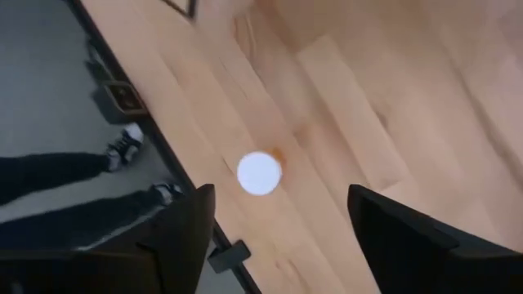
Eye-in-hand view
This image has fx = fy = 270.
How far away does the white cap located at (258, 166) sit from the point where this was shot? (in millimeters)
266 mm
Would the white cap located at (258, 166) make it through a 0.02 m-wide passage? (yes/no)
No
